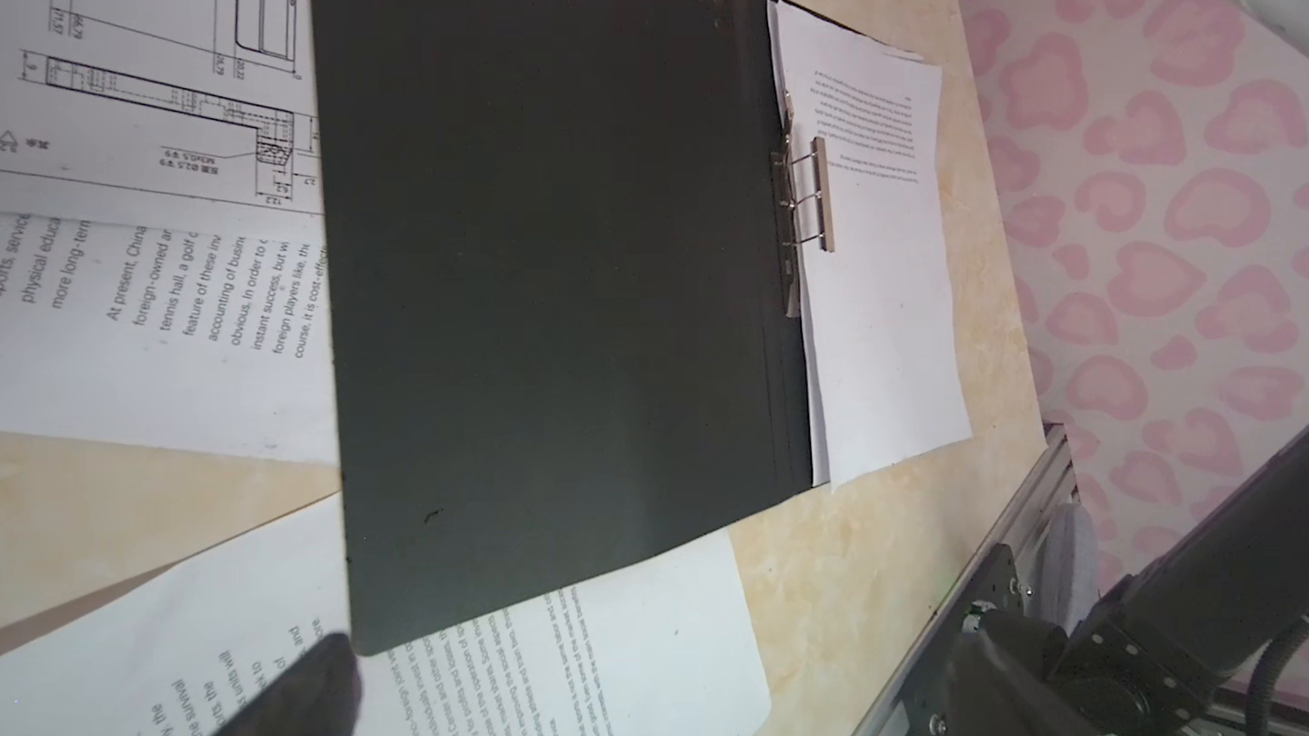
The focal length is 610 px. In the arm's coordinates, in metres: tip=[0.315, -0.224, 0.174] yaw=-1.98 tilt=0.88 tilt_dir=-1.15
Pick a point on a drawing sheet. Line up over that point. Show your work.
Drawing sheet: pixel (54, 37)
Where the gripper would land: (350, 526)
Offset right in the picture ≈ -0.090 m
Offset up in the picture ≈ 0.141 m
Picture right, in the arm's axes = (cos(yaw), sin(yaw)) = (cos(-1.98), sin(-1.98)) = (-0.398, -0.917)
Picture up, in the arm's axes = (-sin(yaw), cos(yaw)) = (0.917, -0.398)
Move = offset right × picture right + offset up × picture up = -0.090 × (-0.398, -0.917) + 0.141 × (0.917, -0.398) = (0.165, 0.026) m
Goal = tip + move = (0.315, -0.224) + (0.165, 0.026) = (0.480, -0.198) m
Distance to move = √(0.165² + 0.026²) = 0.167 m
Lined up before moving (within 0.02 m)? 0.167 ≥ 0.02, so no
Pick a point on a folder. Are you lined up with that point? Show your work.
Folder: pixel (574, 200)
Where the gripper would land: (350, 526)
Offset right in the picture ≈ 0.090 m
Offset up in the picture ≈ 0.131 m
Picture right, in the arm's axes = (cos(yaw), sin(yaw)) = (cos(-1.98), sin(-1.98)) = (-0.398, -0.917)
Picture up, in the arm's axes = (-sin(yaw), cos(yaw)) = (0.917, -0.398)
Move = offset right × picture right + offset up × picture up = 0.090 × (-0.398, -0.917) + 0.131 × (0.917, -0.398) = (0.084, -0.135) m
Goal = tip + move = (0.315, -0.224) + (0.084, -0.135) = (0.399, -0.359) m
Distance to move = √(0.084² + (-0.135)²) = 0.159 m
Lined up (within 0.02 m)? 0.159 ≥ 0.02, so no
